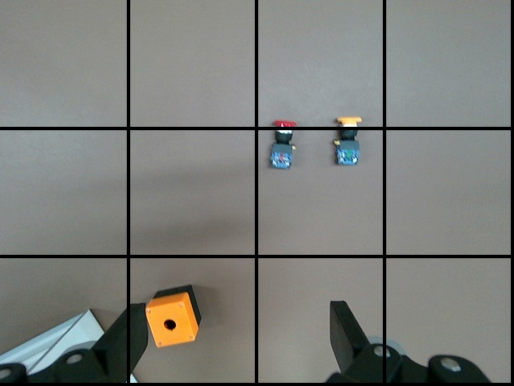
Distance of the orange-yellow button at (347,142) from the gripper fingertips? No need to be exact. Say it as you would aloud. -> forty centimetres
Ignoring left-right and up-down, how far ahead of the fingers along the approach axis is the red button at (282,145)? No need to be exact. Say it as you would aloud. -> thirty-six centimetres
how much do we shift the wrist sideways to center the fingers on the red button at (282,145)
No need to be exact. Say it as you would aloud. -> right by five centimetres
